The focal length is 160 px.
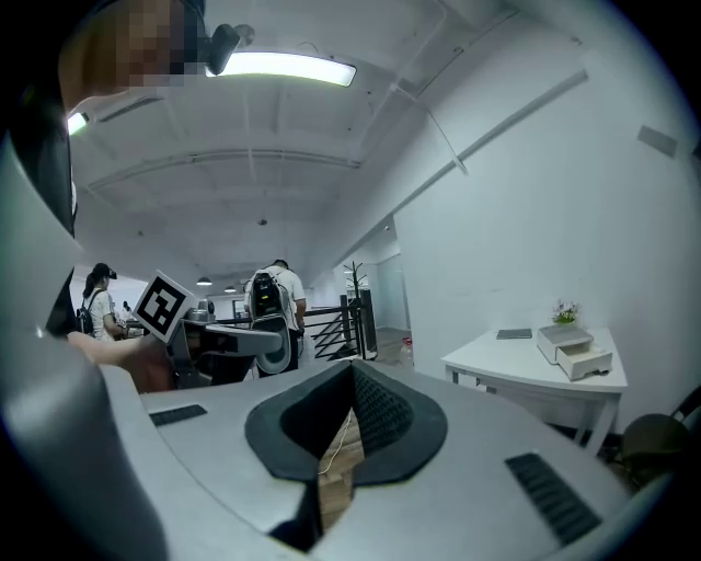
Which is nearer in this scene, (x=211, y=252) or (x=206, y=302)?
(x=206, y=302)

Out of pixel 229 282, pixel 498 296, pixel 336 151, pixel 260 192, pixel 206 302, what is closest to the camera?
pixel 206 302

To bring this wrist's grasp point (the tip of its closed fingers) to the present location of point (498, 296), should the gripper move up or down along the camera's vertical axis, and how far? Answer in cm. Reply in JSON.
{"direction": "down", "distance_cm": 7.6}

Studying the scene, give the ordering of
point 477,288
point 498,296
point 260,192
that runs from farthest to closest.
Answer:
point 260,192, point 477,288, point 498,296

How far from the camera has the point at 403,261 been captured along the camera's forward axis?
1.930m

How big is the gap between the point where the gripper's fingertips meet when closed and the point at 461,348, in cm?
102.5

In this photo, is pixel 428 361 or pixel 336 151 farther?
pixel 336 151

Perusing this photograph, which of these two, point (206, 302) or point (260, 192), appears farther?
point (260, 192)

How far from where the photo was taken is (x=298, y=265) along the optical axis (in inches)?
231.24

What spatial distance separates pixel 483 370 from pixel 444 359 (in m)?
0.226

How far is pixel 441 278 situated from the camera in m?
1.429

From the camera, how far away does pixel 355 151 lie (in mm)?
2288

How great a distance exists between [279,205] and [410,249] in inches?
130.50

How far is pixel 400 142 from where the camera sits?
1.638 m

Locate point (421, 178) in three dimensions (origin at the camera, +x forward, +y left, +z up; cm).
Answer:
(145.7, -70.0, 101.6)

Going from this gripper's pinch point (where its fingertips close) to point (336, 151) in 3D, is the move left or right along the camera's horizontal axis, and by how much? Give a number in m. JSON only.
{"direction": "left", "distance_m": 0.241}

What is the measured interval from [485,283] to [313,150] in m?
2.867

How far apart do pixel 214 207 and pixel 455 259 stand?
4704mm

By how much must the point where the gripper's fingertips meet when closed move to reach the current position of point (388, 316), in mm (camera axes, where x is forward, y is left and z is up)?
(5253, -1213, -1213)

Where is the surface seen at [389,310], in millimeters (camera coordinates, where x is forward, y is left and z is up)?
(5278, -1221, -1064)

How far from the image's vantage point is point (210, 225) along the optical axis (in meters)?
3.585

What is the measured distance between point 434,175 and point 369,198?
4.123 ft

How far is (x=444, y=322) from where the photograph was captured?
141.0 cm

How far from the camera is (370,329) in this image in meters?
2.995

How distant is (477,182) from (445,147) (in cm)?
46.1

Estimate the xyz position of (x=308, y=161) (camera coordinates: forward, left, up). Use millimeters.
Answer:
(2355, 722, 1927)

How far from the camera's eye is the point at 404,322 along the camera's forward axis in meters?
4.623
